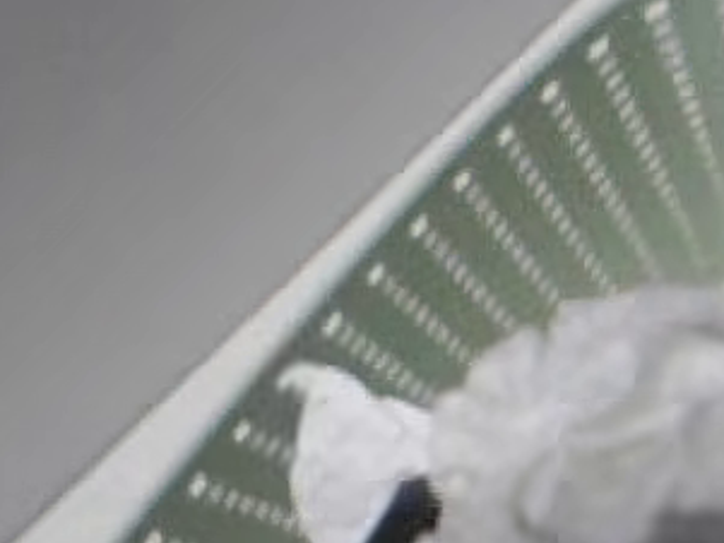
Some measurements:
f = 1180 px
In this image, the depth of point 515,20 is roughly 32 cm.
In this image, the depth of point 70,534 is roughly 31 cm.
In this image, the depth of point 467,15 is roughly 31 cm.
In this image, the depth of point 467,332 is roughly 23 cm.
In this image, the depth of point 388,234 is roughly 20 cm.
